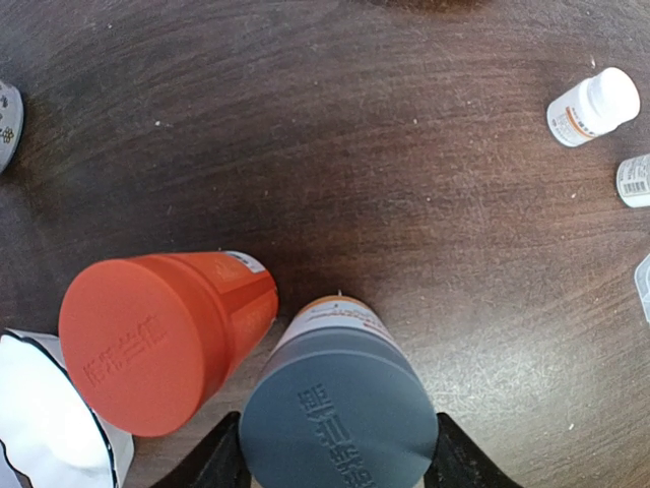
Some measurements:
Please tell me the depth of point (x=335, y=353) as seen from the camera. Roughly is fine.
Maybe 0.08 meters.

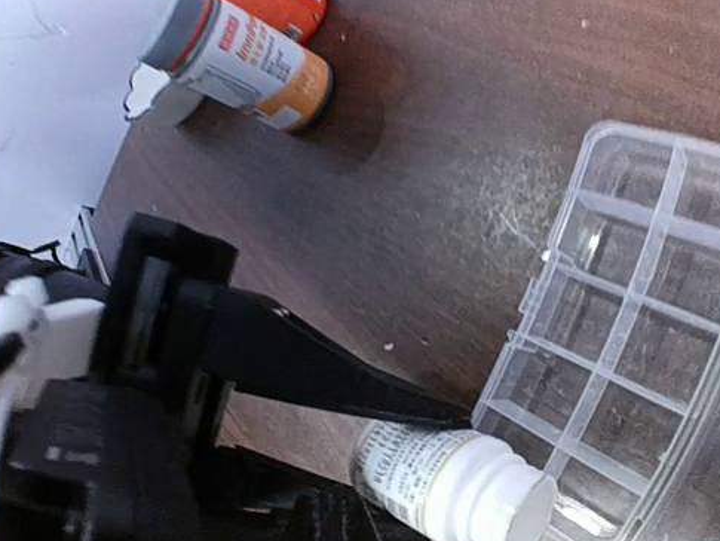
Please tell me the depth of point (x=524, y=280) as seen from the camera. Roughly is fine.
Maybe 0.18 meters.

